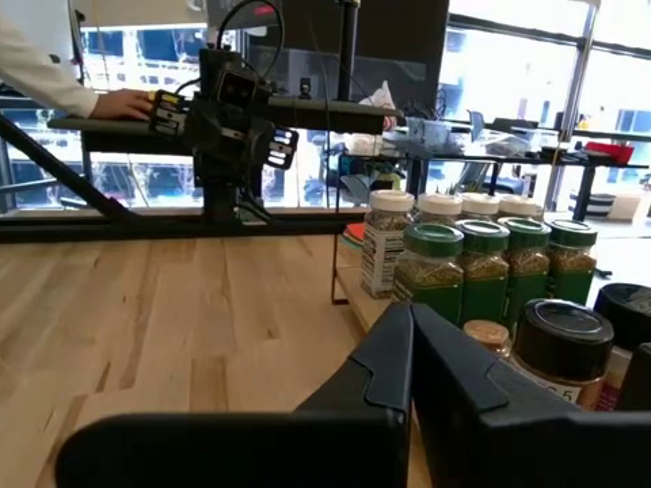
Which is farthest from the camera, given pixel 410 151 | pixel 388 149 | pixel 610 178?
pixel 610 178

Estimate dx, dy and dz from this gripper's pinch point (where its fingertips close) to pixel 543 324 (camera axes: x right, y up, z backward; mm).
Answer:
(81, -19, -89)

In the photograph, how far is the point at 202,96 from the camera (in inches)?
24.63

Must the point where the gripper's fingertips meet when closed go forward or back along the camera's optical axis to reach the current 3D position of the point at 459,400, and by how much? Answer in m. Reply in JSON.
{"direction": "back", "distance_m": 0.044}

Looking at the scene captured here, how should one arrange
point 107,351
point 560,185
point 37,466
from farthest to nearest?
1. point 560,185
2. point 107,351
3. point 37,466

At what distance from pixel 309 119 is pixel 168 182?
2.31 metres

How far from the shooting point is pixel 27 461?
12.08 inches

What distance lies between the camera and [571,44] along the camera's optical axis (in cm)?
356.8

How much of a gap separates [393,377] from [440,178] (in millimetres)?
3482

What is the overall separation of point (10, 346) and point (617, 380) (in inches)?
19.38

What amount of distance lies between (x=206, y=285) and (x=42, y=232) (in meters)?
0.31

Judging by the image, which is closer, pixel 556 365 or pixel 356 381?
pixel 356 381

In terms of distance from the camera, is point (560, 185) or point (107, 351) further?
point (560, 185)

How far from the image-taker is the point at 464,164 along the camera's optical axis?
10.576 feet

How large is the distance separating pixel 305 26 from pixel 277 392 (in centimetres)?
294.5

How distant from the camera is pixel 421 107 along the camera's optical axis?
3362 millimetres

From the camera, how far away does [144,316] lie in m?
0.49

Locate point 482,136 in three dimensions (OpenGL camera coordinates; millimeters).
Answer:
(1042, 715, -2820)

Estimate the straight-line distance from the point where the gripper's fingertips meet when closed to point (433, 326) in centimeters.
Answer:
2.0

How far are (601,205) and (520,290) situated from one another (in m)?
4.31

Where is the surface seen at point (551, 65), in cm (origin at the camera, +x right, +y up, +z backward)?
(196.3, 155.2, -362.3)

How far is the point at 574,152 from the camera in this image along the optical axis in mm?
2945

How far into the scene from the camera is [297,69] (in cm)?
293.1

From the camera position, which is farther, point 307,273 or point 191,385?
point 307,273

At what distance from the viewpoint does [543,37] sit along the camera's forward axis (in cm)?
353.2

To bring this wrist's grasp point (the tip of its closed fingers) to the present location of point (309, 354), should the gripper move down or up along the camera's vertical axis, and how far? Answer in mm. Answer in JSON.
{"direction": "down", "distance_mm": 90}

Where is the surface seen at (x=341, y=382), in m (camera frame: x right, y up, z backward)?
(0.003, -0.021, -0.066)
